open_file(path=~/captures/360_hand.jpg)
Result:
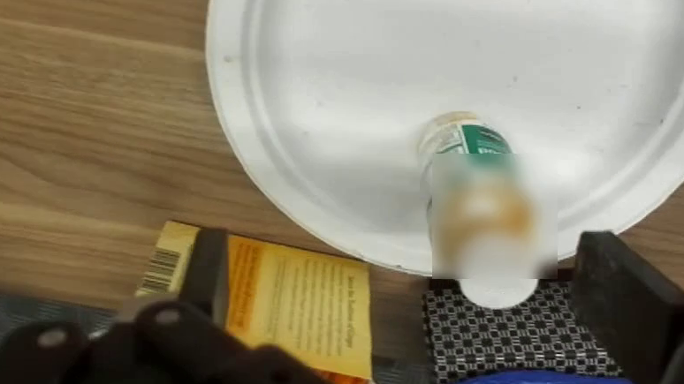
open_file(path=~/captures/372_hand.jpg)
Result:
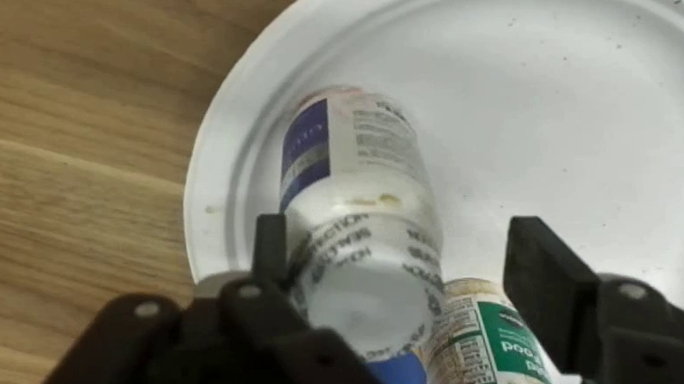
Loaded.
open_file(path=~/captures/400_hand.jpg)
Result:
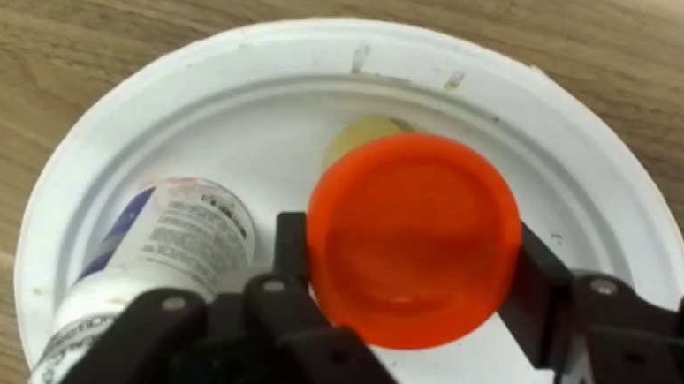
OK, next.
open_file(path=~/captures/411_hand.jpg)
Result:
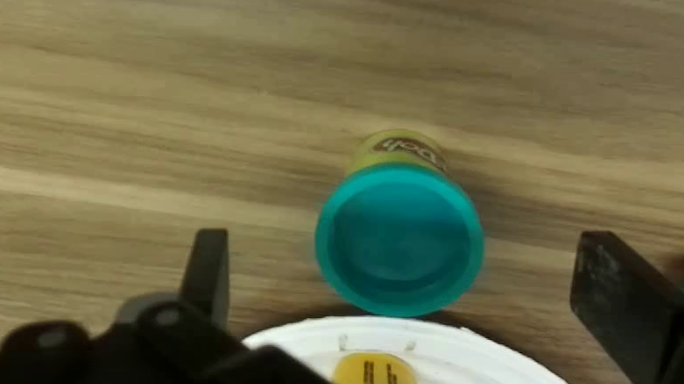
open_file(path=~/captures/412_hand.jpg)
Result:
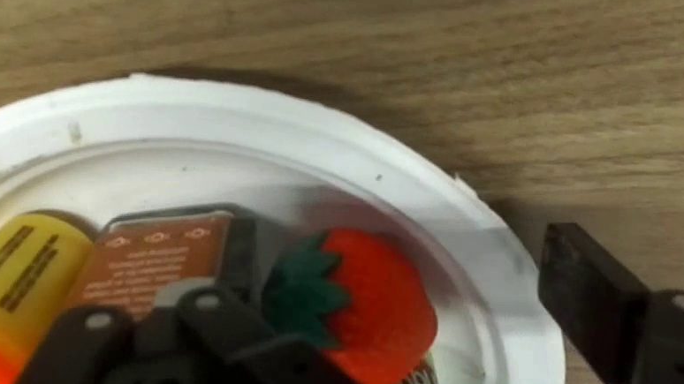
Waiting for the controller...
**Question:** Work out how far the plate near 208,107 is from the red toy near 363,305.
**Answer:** 6.2 cm

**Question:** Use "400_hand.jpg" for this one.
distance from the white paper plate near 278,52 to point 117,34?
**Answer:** 5.9 cm

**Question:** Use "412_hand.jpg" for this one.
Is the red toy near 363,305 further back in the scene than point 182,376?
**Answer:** yes

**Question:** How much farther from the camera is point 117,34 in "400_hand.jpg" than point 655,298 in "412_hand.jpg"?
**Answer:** 6.7 cm

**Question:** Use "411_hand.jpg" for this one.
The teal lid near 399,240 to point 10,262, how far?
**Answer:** 18.5 cm

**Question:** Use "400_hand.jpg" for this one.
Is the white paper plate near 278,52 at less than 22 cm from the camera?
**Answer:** yes

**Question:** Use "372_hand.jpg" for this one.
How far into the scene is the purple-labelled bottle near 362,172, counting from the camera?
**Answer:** 16.7 cm

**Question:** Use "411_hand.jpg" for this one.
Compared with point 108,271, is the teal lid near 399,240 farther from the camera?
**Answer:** no

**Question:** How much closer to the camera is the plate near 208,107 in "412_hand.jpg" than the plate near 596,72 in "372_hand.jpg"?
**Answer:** 7.5 cm

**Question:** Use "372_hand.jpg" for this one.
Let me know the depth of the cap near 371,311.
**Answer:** 16.2 cm

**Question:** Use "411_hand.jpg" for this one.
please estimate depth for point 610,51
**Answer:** 22.3 cm

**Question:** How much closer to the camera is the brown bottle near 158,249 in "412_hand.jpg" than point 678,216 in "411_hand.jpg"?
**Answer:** 8.7 cm

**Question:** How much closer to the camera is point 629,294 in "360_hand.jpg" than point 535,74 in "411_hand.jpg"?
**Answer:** 8.6 cm

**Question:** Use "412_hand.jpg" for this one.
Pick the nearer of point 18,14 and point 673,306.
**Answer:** point 673,306

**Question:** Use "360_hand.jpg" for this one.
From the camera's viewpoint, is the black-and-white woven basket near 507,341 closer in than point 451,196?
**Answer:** no

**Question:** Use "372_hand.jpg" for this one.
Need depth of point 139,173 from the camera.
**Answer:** 23.9 cm

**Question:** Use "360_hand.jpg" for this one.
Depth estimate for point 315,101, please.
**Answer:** 29.9 cm

